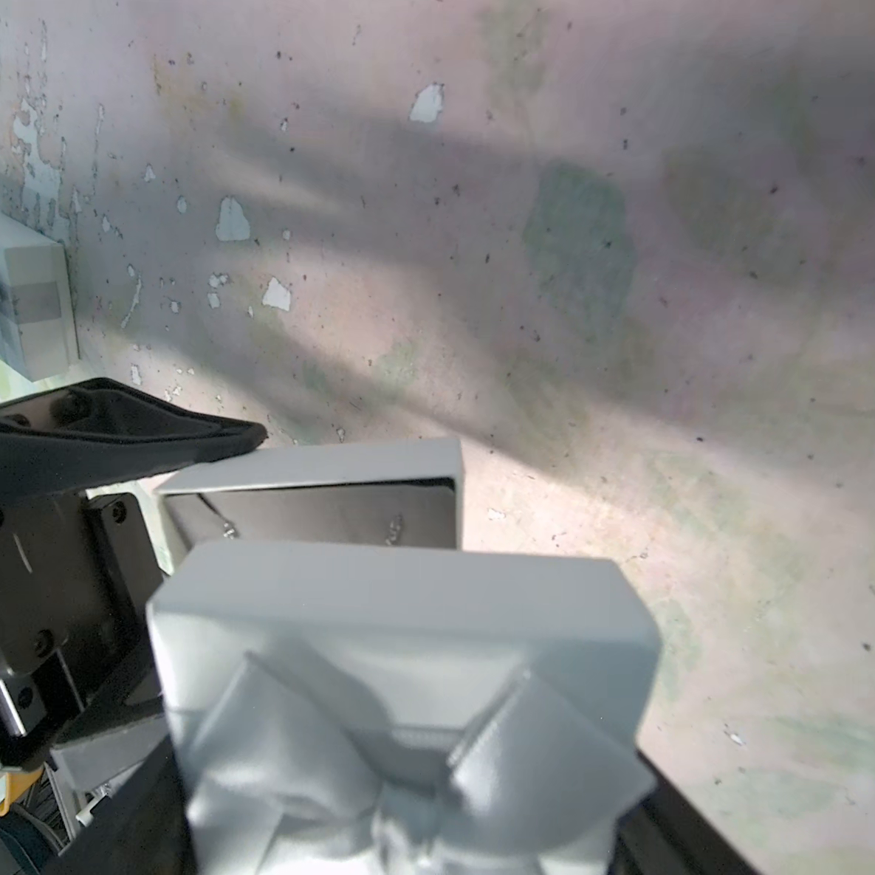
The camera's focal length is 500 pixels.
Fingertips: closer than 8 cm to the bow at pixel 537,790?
yes
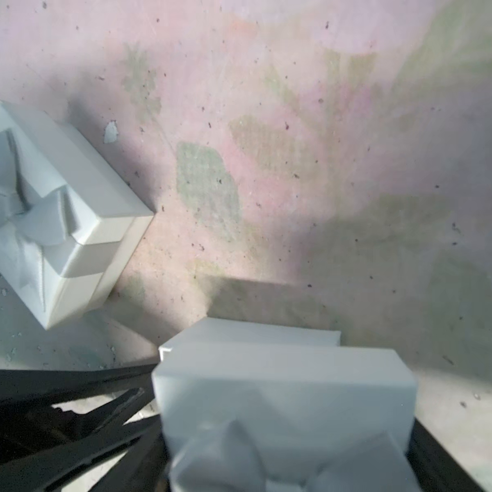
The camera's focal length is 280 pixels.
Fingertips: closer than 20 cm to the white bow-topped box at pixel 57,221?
yes
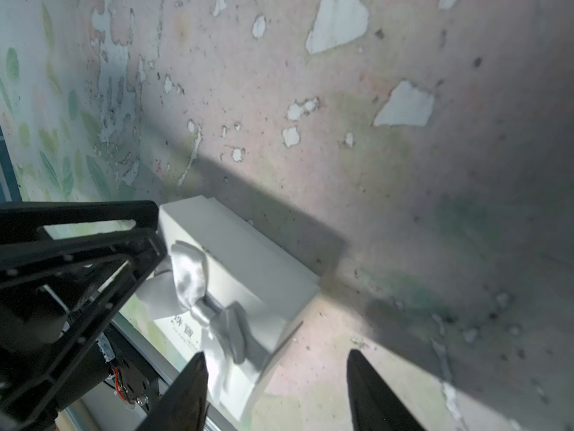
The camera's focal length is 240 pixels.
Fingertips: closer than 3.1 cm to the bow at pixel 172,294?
no
